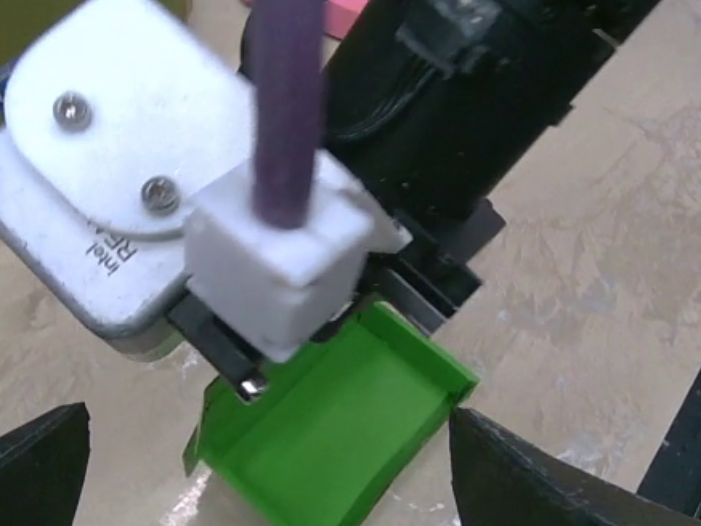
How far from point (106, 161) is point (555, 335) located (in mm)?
366

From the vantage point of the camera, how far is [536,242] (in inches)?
17.74

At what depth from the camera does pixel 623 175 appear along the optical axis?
497 mm

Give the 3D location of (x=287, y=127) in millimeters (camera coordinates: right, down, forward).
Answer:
(-9, -18, 87)

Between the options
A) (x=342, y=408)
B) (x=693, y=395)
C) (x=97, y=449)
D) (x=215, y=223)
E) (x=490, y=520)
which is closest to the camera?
(x=215, y=223)

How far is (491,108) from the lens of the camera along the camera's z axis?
0.149m

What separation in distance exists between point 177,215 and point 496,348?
331mm

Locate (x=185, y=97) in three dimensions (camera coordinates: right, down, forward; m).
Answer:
(-0.027, -0.027, 0.104)

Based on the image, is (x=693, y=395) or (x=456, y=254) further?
(x=693, y=395)

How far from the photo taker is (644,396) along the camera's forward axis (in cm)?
40.5

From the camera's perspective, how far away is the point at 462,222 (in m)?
0.175

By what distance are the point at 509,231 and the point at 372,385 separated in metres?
0.157

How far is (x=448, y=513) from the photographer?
345mm

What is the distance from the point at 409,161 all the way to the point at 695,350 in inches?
14.12

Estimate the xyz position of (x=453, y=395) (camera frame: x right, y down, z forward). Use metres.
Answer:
(0.061, 0.080, 0.375)

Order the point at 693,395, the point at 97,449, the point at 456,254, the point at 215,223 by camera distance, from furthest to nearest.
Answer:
the point at 693,395
the point at 97,449
the point at 456,254
the point at 215,223

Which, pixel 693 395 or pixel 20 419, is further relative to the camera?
pixel 693 395

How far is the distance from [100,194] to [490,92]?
0.295 feet

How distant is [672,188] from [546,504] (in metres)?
0.470

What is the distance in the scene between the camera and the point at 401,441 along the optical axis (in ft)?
1.179

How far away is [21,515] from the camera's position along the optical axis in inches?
4.06

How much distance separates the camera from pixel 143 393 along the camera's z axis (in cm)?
34.8
